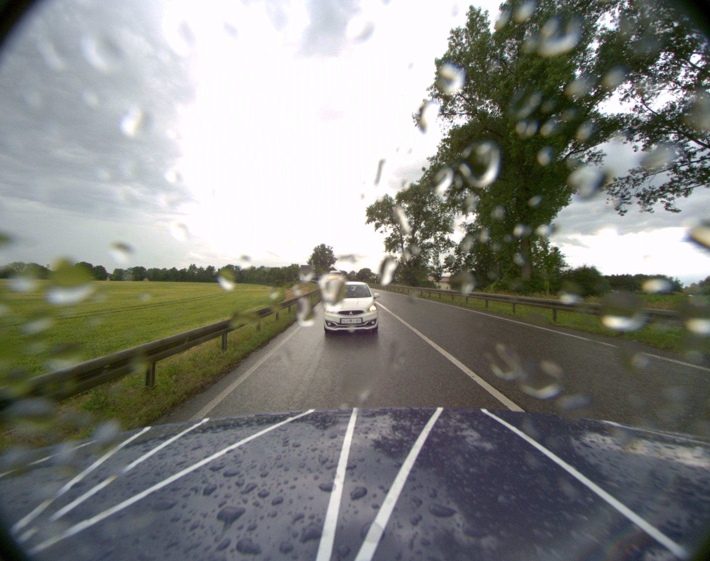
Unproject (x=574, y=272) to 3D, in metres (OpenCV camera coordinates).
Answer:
(31.11, -1.53, 35.58)

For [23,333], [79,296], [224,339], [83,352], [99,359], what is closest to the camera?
[224,339]

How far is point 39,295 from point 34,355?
47056 mm

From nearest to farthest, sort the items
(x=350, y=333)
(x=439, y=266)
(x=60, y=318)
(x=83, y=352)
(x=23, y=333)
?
1. (x=350, y=333)
2. (x=83, y=352)
3. (x=23, y=333)
4. (x=60, y=318)
5. (x=439, y=266)

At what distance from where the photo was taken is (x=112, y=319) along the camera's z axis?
19270 millimetres

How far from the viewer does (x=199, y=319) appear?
62.9 feet

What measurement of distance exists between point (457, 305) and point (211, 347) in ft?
43.7

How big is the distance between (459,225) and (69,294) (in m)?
68.0

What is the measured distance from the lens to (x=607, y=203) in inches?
1026

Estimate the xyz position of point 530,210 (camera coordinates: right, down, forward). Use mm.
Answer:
(17125, -7141, 24453)

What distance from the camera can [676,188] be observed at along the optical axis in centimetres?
2026

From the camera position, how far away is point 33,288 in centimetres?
5044

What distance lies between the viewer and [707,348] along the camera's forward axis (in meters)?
5.47

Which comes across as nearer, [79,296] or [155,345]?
[155,345]

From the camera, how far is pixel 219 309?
26193mm

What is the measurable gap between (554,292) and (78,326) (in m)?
36.0

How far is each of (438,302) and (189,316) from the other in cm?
2000

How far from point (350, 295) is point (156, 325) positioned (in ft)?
50.3

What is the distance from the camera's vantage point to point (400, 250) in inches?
2127

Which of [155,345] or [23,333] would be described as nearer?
[155,345]

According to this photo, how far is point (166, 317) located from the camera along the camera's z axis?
20415mm

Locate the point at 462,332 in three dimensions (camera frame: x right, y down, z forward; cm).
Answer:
(322, 148, 756)

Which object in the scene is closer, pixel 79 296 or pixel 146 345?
pixel 146 345
